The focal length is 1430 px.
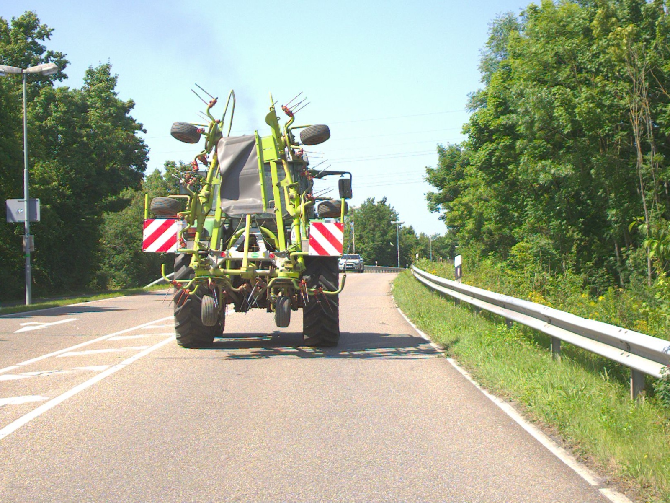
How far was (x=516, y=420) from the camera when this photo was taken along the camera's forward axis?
39.1 ft

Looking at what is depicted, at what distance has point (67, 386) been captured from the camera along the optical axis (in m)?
14.7

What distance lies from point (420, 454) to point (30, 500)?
296cm

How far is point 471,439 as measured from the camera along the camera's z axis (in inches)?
423

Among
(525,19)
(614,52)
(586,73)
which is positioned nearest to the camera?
(614,52)

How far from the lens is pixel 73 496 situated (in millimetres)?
8411

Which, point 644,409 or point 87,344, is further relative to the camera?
point 87,344

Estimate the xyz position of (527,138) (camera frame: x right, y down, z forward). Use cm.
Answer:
(562, -326, 4188)

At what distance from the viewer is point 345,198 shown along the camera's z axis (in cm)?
1831

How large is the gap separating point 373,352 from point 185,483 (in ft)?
34.5

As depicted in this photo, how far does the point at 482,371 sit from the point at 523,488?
23.7ft

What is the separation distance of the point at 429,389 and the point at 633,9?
83.9 feet

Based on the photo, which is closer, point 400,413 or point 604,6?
point 400,413

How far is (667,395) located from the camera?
1180cm

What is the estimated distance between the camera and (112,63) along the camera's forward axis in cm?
6144

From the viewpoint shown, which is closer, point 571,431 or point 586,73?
point 571,431

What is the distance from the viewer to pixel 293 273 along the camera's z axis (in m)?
18.0

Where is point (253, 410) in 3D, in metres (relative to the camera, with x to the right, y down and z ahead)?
(-0.72, 1.39, 12.60)

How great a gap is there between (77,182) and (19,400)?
4707 cm

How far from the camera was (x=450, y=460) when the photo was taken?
9.79 m

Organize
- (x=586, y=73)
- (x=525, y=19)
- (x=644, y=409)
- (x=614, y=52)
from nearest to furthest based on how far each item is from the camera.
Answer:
(x=644, y=409) < (x=614, y=52) < (x=586, y=73) < (x=525, y=19)

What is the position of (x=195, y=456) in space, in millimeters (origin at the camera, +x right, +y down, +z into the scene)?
(-970, 1421, 9993)

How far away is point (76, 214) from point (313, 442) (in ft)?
165
